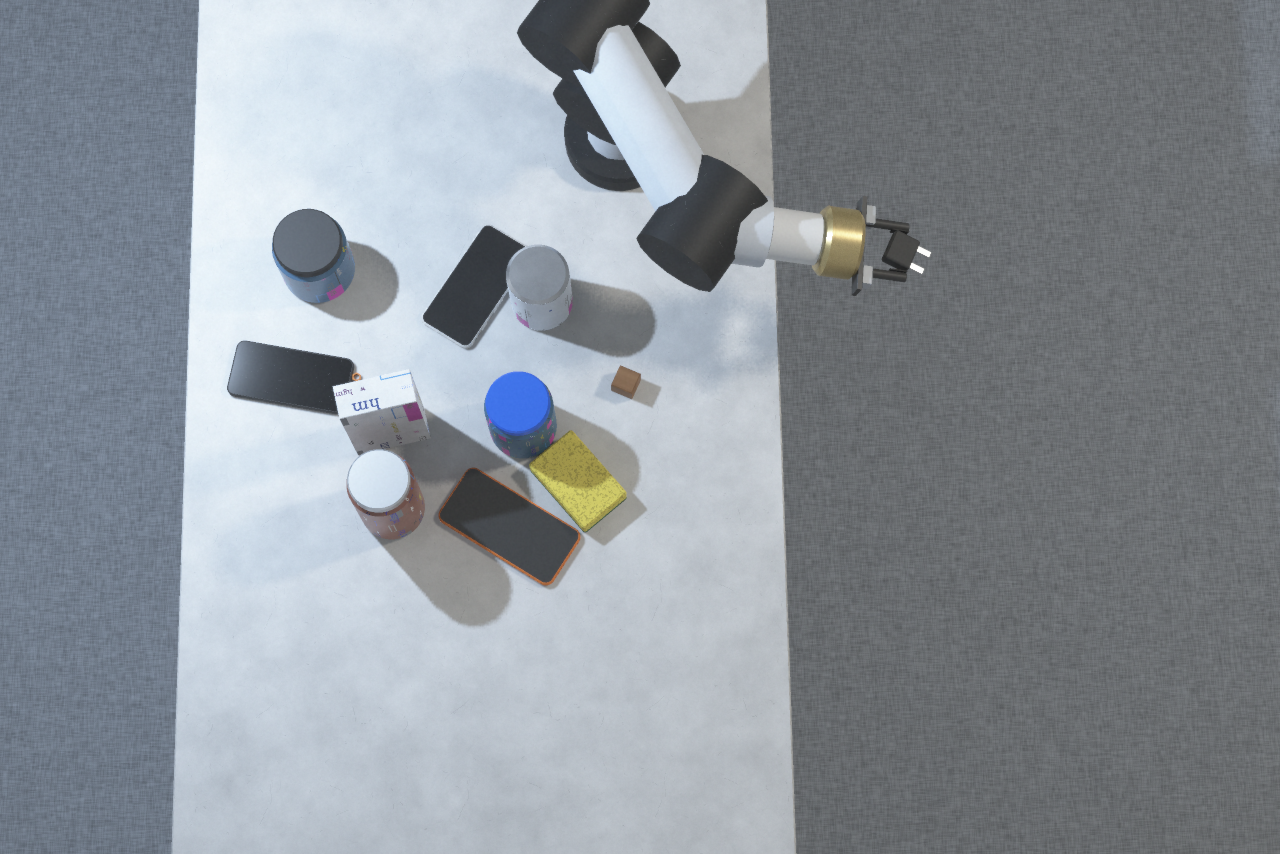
the box at (382, 411) ↔ the jar at (520, 414) distance: 16cm.
the jar at (520, 414) distance to camera: 272cm.
distance camera to the box at (382, 411): 268cm.
the phone at (473, 288) observed depth: 287cm.
the spot at (561, 486) or the spot at (1202, 408) in front: The spot at (561, 486).
camera range to the spot at (202, 386): 285cm.
range to the spot at (428, 193): 291cm.
